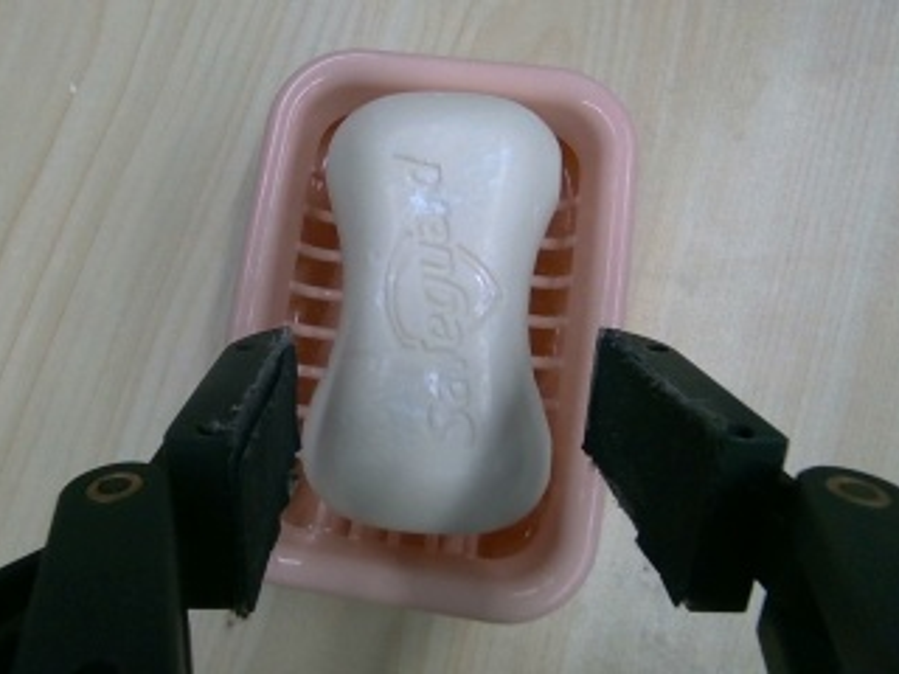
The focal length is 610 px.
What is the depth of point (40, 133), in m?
0.179
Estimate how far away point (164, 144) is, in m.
0.176
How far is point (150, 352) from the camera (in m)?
0.169
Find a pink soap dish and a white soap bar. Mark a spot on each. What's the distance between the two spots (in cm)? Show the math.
Pink soap dish: at (501, 577), depth: about 12.7 cm
White soap bar: at (425, 428), depth: about 11.5 cm
Difference across the image: about 3.7 cm
Depth difference = 12.7 - 11.5 = 1.2 cm
Total distance = sqrt(difference across the image^2 + depth difference^2) = sqrt(3.7^2 + 1.2^2) = 3.9 cm
